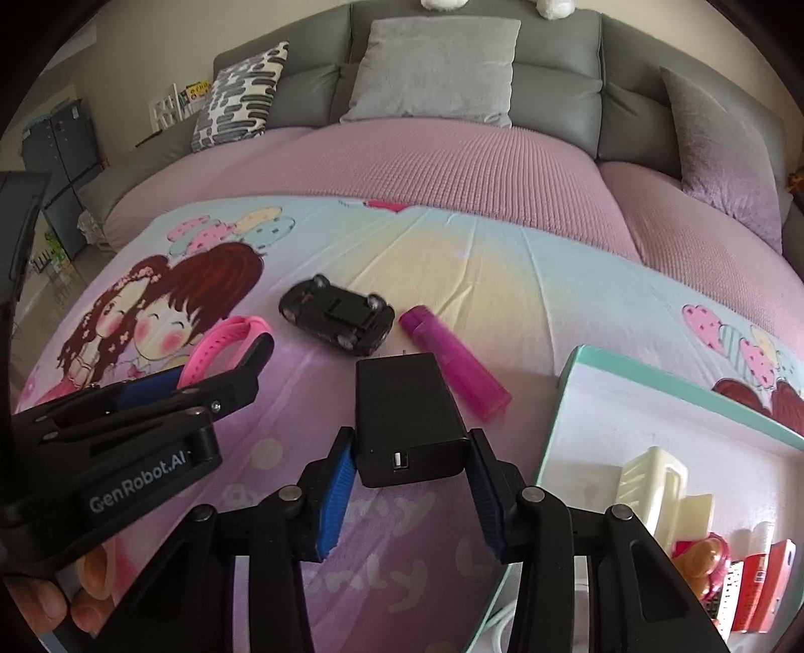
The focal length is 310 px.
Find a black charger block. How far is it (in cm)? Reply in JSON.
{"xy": [411, 431], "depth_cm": 11.1}
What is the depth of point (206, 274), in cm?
23.8
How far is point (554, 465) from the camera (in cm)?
13.2
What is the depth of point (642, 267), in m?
0.226
